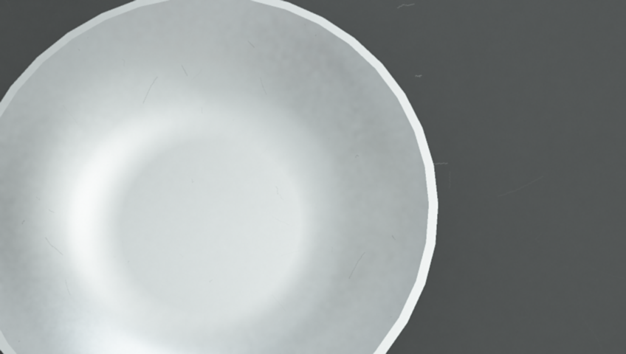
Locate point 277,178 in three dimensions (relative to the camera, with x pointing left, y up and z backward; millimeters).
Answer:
(13, -1, -344)

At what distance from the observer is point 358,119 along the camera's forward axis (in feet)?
1.100

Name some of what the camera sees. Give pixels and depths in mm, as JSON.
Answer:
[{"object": "bowl", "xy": [210, 188], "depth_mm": 342}]

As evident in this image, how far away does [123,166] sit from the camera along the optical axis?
345mm

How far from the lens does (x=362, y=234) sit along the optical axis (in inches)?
12.96

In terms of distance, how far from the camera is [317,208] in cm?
34.0

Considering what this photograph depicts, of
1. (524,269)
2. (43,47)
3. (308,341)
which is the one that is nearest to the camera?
(308,341)

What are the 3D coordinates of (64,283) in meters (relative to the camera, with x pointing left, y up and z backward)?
(0.089, -0.038, -0.324)

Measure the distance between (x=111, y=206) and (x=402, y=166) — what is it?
11.1 centimetres

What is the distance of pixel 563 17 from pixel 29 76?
211 mm

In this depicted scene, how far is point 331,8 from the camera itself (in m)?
0.370

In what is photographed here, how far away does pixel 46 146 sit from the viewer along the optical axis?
1.092ft

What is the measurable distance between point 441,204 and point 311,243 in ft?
0.172

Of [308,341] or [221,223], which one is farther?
[221,223]

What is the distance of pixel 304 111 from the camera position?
1.133ft

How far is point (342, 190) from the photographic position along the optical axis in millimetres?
338

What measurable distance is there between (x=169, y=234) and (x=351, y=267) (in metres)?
0.069

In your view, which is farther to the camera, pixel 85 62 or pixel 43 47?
pixel 43 47
